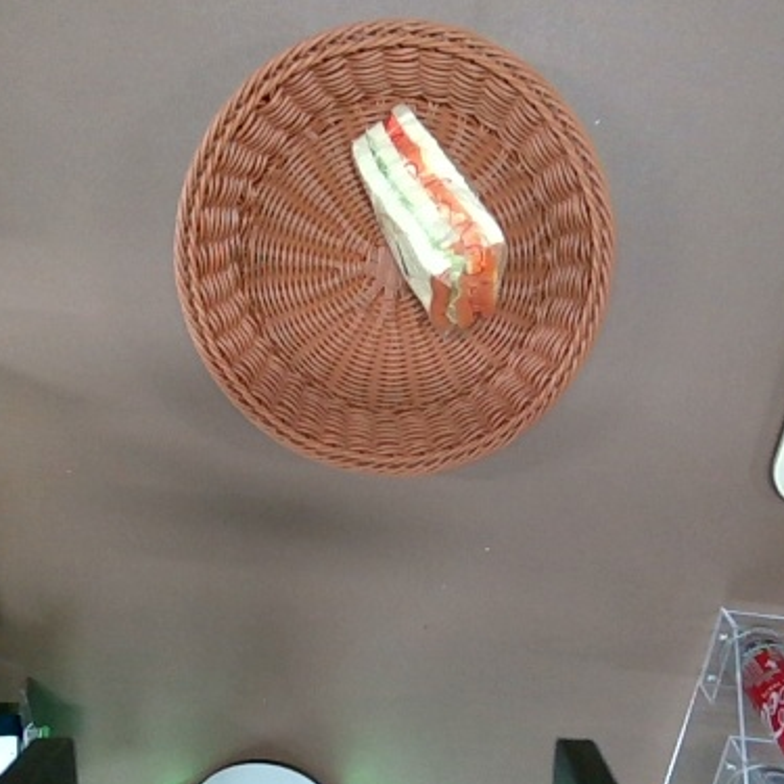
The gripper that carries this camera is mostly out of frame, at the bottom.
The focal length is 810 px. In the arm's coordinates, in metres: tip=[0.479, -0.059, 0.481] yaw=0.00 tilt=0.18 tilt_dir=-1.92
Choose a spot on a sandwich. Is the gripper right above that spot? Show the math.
Sandwich: at (429, 214)
Spot straight below the gripper: (399, 357)
Error right in the image ≈ 0.021 m
Error up in the image ≈ 0.102 m
Image right, in the arm's axes = (cos(yaw), sin(yaw)) = (cos(0.00), sin(0.00)) = (1.000, 0.000)
Image up, in the arm's axes = (-sin(yaw), cos(yaw)) = (0.000, 1.000)
Move = error right × image right + error up × image up = 0.021 × (1.000, 0.000) + 0.102 × (0.000, 1.000) = (0.021, 0.102) m
Target = tip + move = (0.479, -0.059) + (0.021, 0.102) = (0.500, 0.043) m
Distance to move = √(0.021² + 0.102²) = 0.104 m
Lined up (within 0.02 m)? 0.104 ≥ 0.02, so no
